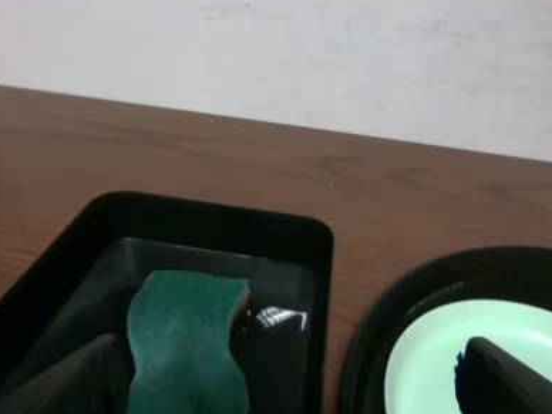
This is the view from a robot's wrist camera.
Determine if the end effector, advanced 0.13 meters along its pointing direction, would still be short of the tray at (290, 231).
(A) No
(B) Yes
B

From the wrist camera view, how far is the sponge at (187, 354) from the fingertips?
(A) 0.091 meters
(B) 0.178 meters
B

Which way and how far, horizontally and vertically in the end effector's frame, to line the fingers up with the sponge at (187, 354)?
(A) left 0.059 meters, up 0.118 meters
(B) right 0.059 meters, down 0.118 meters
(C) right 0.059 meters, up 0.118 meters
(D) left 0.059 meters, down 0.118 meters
D

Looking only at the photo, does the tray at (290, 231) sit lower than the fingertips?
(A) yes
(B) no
B

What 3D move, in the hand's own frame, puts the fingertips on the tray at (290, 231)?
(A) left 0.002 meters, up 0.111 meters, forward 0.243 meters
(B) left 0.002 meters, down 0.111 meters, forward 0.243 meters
B

